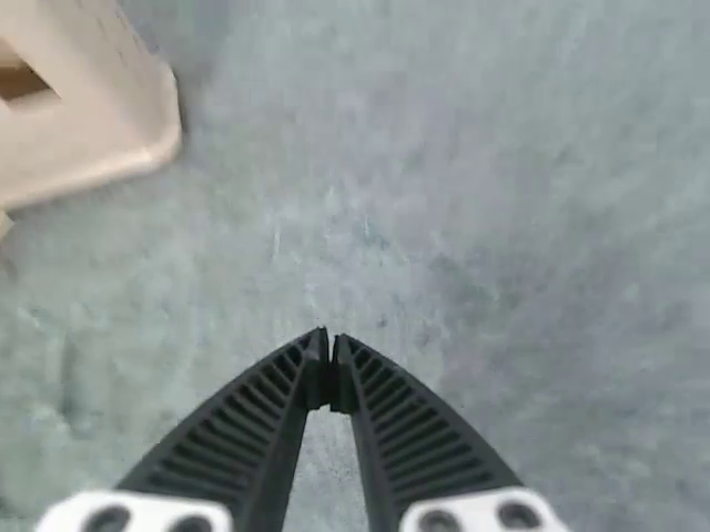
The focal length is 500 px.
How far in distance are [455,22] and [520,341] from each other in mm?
174

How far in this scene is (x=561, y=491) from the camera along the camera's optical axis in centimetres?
18.9

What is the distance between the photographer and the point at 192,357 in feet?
0.746

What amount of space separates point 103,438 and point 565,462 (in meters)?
0.193

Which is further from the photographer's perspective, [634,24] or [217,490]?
[634,24]

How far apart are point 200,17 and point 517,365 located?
26.5 centimetres

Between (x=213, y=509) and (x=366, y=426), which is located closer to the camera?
(x=213, y=509)

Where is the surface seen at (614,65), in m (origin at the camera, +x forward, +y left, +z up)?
(0.246, -0.122, 0.099)

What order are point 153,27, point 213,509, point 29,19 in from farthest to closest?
point 153,27 > point 29,19 > point 213,509

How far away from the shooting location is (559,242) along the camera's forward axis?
22.1 centimetres

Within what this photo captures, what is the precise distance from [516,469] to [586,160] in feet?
0.460

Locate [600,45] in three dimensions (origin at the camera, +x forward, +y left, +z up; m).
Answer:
(0.251, -0.117, 0.111)

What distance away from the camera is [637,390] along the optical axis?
19.7 cm

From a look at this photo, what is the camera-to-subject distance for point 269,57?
0.916 ft

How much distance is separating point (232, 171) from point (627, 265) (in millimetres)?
191

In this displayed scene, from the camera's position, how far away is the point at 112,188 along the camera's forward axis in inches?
10.38

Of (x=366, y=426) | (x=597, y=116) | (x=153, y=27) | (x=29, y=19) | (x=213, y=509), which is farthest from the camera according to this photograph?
(x=153, y=27)

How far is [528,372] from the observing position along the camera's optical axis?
205 mm

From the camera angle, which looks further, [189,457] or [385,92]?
[385,92]

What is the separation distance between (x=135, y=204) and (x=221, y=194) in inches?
1.81

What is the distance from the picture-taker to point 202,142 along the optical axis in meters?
0.266

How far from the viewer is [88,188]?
10.46 inches

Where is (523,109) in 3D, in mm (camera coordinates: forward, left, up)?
(245, -77, 78)
